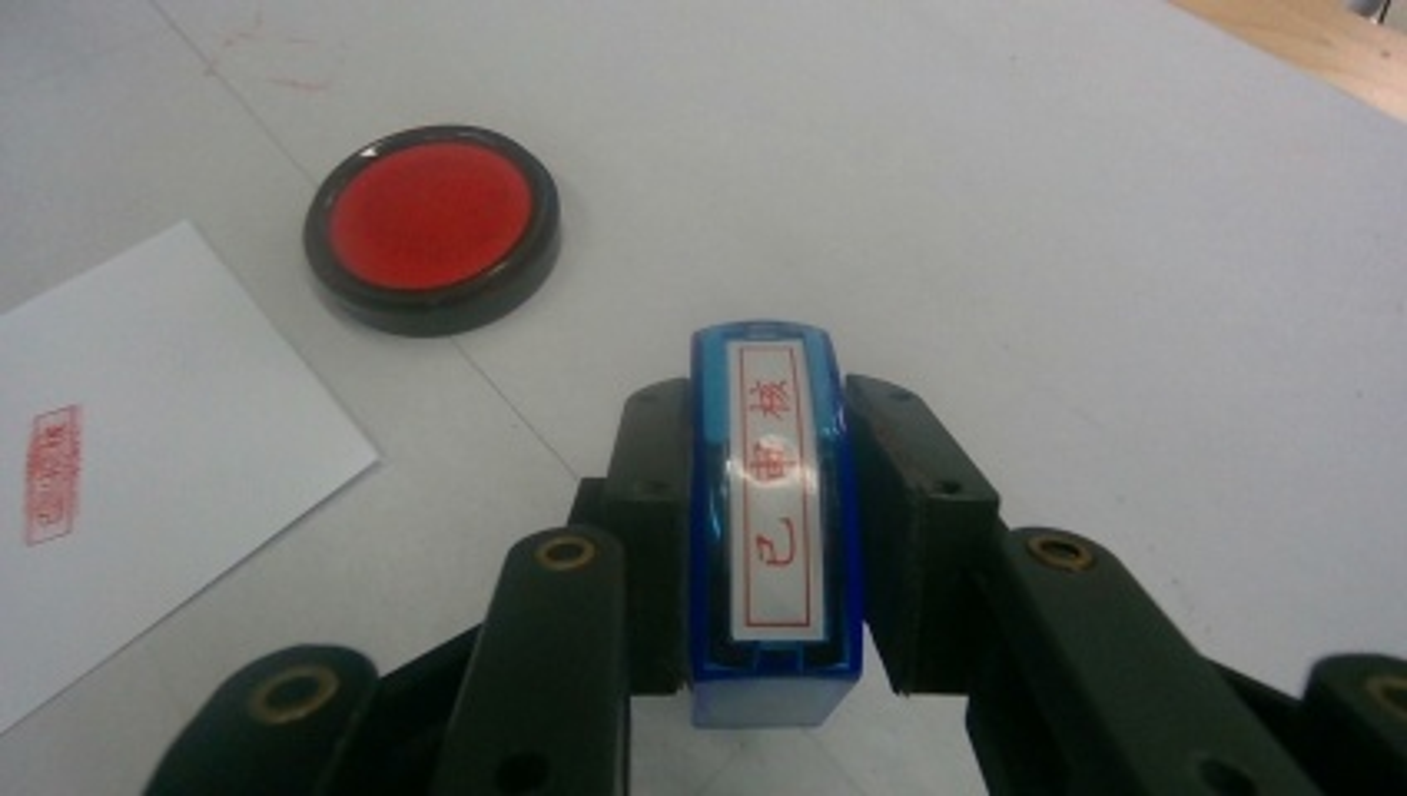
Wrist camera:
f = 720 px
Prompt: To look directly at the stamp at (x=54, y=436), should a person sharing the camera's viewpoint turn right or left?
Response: Left.

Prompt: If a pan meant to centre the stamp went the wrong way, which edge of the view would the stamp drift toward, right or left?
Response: Left.

